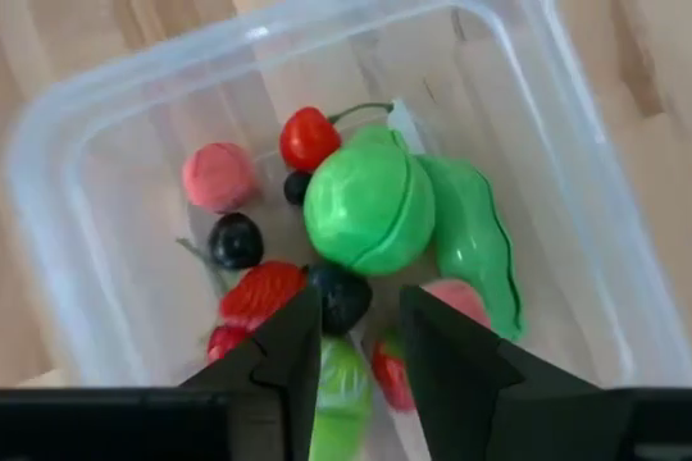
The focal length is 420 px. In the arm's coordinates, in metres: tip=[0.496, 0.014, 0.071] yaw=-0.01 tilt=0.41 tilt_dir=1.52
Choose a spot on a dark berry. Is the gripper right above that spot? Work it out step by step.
Dark berry: at (340, 297)
Going straight down, the gripper lands at: (355, 292)
Gap right in the image ≈ -0.006 m
Gap up in the image ≈ -0.002 m
Image right, in the arm's axes = (cos(yaw), sin(yaw)) = (cos(-0.01), sin(-0.01)) = (1.000, -0.010)
Image up, in the arm's axes = (-sin(yaw), cos(yaw)) = (0.010, 1.000)
Move = gap right * image right + gap up * image up = -0.006 * (1.000, -0.010) + (-0.002) * (0.010, 1.000) = (-0.006, -0.002) m
Target = tip + move = (0.496, 0.014) + (-0.006, -0.002) = (0.490, 0.012) m
Distance to move = sqrt((-0.006)^2 + (-0.002)^2) = 0.006 m
Lined up (within 0.02 m)? 0.006 < 0.02, so yes
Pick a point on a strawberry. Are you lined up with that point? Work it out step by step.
Strawberry: at (260, 291)
Going straight down, the gripper lands at: (355, 292)
Gap right in the image ≈ -0.036 m
Gap up in the image ≈ 0.001 m
Image right, in the arm's axes = (cos(yaw), sin(yaw)) = (cos(-0.01), sin(-0.01)) = (1.000, -0.010)
Image up, in the arm's axes = (-sin(yaw), cos(yaw)) = (0.010, 1.000)
Move = gap right * image right + gap up * image up = -0.036 * (1.000, -0.010) + 0.001 * (0.010, 1.000) = (-0.036, 0.001) m
Target = tip + move = (0.496, 0.014) + (-0.036, 0.001) = (0.460, 0.015) m
Distance to move = sqrt((-0.036)^2 + 0.001^2) = 0.036 m
Lined up (within 0.02 m)? 0.036 >= 0.02, so no
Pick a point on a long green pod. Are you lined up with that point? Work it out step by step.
Long green pod: at (474, 250)
Going straight down, the gripper lands at: (355, 292)
Gap right in the image ≈ 0.043 m
Gap up in the image ≈ 0.015 m
Image right, in the arm's axes = (cos(yaw), sin(yaw)) = (cos(-0.01), sin(-0.01)) = (1.000, -0.010)
Image up, in the arm's axes = (-sin(yaw), cos(yaw)) = (0.010, 1.000)
Move = gap right * image right + gap up * image up = 0.043 * (1.000, -0.010) + 0.015 * (0.010, 1.000) = (0.043, 0.015) m
Target = tip + move = (0.496, 0.014) + (0.043, 0.015) = (0.539, 0.029) m
Distance to move = sqrt(0.043^2 + 0.015^2) = 0.046 m
Lined up (within 0.02 m)? 0.046 >= 0.02, so no
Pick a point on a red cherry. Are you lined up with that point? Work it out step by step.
Red cherry: at (308, 137)
Going straight down, the gripper lands at: (355, 292)
Gap right in the image ≈ -0.019 m
Gap up in the image ≈ 0.061 m
Image right, in the arm's axes = (cos(yaw), sin(yaw)) = (cos(-0.01), sin(-0.01)) = (1.000, -0.010)
Image up, in the arm's axes = (-sin(yaw), cos(yaw)) = (0.010, 1.000)
Move = gap right * image right + gap up * image up = -0.019 * (1.000, -0.010) + 0.061 * (0.010, 1.000) = (-0.018, 0.061) m
Target = tip + move = (0.496, 0.014) + (-0.018, 0.061) = (0.478, 0.075) m
Distance to move = sqrt((-0.018)^2 + 0.061^2) = 0.064 m
Lined up (within 0.02 m)? 0.064 >= 0.02, so no
